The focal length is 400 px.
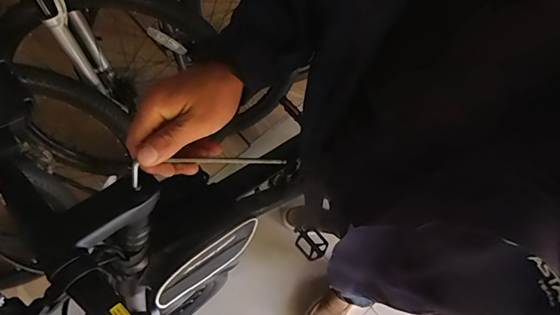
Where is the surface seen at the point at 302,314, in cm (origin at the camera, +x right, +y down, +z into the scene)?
(7.9, 54.4, 139.8)

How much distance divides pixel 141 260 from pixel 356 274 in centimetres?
30.1

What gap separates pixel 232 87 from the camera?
0.39 meters

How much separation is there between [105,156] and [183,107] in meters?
1.00

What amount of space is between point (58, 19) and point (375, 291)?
869 millimetres

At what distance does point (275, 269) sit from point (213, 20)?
2.874 ft

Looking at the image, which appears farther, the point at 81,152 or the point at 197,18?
the point at 81,152

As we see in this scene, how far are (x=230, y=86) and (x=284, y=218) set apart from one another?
3.577 ft

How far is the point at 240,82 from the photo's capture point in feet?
1.31

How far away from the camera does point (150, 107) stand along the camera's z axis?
380mm

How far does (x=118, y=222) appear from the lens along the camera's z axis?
388 millimetres

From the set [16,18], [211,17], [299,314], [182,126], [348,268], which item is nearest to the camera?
[182,126]

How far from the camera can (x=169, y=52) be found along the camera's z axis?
115.0 centimetres

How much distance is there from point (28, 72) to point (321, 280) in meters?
1.09

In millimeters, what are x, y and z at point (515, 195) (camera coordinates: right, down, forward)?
(124, 20, 212)

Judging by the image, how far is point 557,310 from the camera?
26.8cm

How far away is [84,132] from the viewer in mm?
1157

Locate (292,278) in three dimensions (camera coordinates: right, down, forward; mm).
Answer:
(47, 436, 1454)

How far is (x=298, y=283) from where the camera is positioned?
1.45 meters

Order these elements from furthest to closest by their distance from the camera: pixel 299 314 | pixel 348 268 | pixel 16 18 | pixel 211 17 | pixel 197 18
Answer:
pixel 299 314 > pixel 211 17 > pixel 197 18 > pixel 16 18 > pixel 348 268

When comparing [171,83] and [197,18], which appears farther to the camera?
[197,18]

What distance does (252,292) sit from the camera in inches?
56.57
